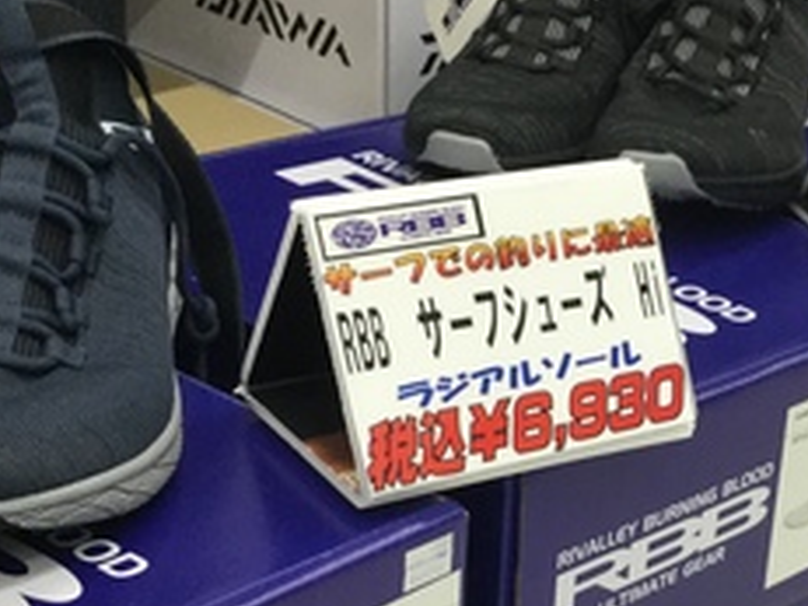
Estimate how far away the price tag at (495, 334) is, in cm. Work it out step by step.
Endpoints: (240, 377), (669, 283)
Actual size ≈ 15.6 cm
Apparent size = √((669 − 240)² + (377 − 283)²) = 439 px
Focal length ≈ 2000 px
Depth = focal length × actual size / apparent size = 2000 × 15.6 / 439 = 71.1 cm
